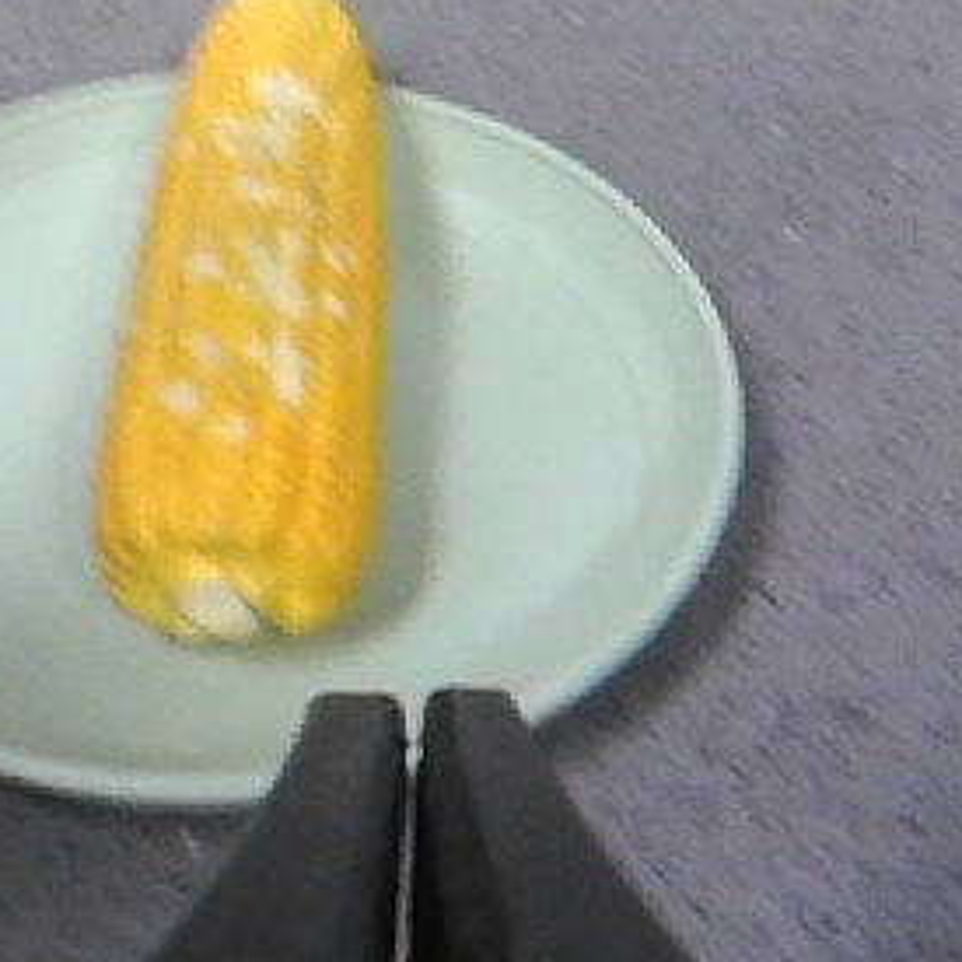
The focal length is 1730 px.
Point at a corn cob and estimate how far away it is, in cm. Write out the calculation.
Pixel: (250, 386)
Edge pixels: (133, 287), (384, 303)
Apparent size = sqrt((384 - 133)^2 + (303 - 287)^2) = 252 px
Real size ≈ 4.5 cm
Distance = focal length * real size / apparent size = 1730 * 4.5 / 252 = 30.9 cm
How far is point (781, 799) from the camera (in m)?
0.287
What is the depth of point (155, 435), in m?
0.291
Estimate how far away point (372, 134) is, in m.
0.341
